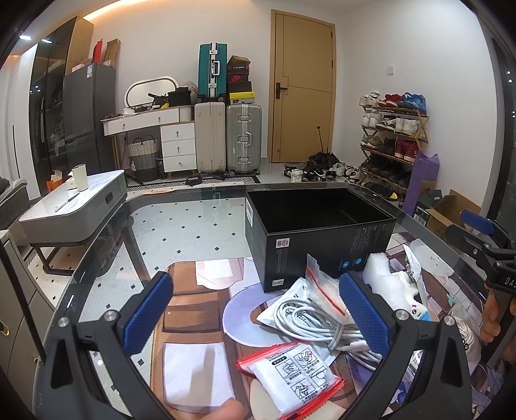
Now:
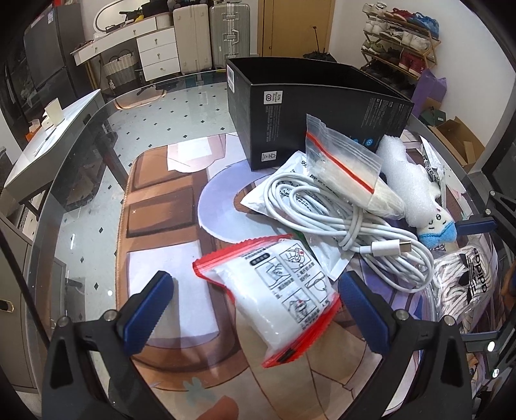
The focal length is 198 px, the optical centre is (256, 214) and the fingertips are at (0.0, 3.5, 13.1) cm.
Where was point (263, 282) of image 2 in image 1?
[279, 374]
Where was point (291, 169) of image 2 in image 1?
[294, 294]
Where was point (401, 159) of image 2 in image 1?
[383, 273]
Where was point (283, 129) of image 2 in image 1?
[290, 262]
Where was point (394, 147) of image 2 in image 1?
[378, 263]
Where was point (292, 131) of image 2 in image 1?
[296, 264]
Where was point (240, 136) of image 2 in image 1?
[255, 261]
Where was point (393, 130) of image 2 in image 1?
[379, 246]
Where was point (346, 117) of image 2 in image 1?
[338, 248]
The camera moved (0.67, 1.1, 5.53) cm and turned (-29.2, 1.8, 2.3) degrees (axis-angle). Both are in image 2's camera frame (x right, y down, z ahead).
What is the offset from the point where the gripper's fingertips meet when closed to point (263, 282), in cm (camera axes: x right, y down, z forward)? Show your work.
In image 1: (279, 374)
Lens distortion: too large to triangulate
Depth ≈ 9.0 cm
Right of the camera = (x - centre x) · depth / focal length = (263 - 256) · 9.0 / 198 = 0.3 cm
Down from the camera = (y - centre y) · depth / focal length = (282 - 214) · 9.0 / 198 = 3.1 cm
From the fingertips = (right, down, depth) - fingertips = (0.3, 3.1, 9.0) - (0.0, 3.5, 13.1) = (0.3, -0.4, -4.1) cm
If I closed now, would that point be between the fingertips? maybe
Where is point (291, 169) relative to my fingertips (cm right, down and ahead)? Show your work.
In image 1: (294, 294)
Lens distortion: too large to triangulate
Depth ≈ 14.5 cm
Right of the camera = (x - centre x) · depth / focal length = (291 - 256) · 14.5 / 198 = 2.6 cm
Down from the camera = (y - centre y) · depth / focal length = (169 - 214) · 14.5 / 198 = -3.3 cm
From the fingertips = (right, down, depth) - fingertips = (2.6, -3.3, 14.5) - (0.0, 3.5, 13.1) = (2.6, -6.8, 1.4) cm
If I closed now, would that point be between the fingertips? no
